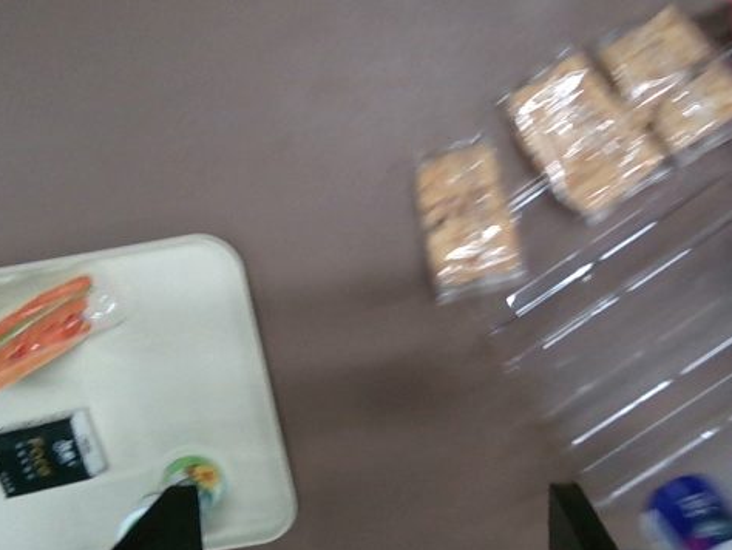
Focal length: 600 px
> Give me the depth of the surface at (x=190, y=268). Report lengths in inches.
19.1 inches
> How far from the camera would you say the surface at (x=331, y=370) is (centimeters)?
49.5 centimeters
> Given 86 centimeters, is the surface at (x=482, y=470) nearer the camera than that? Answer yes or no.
yes
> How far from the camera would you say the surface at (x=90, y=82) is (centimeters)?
46.8 centimeters
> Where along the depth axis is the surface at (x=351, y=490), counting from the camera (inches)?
20.1 inches
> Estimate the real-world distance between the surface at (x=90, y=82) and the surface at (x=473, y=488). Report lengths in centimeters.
44.8 centimeters
